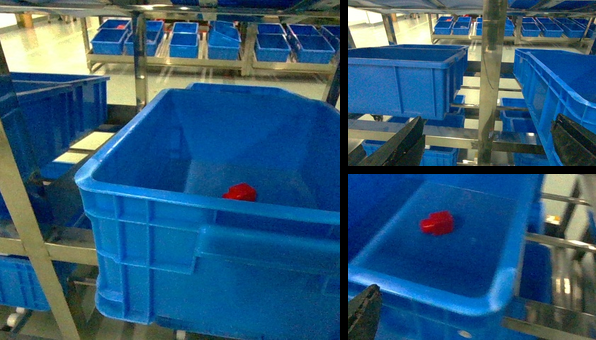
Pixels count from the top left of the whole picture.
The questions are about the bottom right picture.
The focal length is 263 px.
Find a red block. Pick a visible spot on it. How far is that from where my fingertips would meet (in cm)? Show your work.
Where the fingertips would meet: at (490, 294), depth ≈ 10.1 cm
Red block: at (435, 222), depth ≈ 49.1 cm
Ahead = object depth − fingertip depth = 49.1 − 10.1 = 39.0 cm
Right of the fingertips ≈ -6.7 cm
Down from the fingertips ≈ -4.8 cm
Straight-line distance = √(ahead² + right² + down²) = √(39.0² + (-6.7)² + (-4.8)²) = 39.9 cm
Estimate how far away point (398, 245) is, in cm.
47.1
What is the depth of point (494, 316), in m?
0.206
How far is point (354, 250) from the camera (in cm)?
45.1
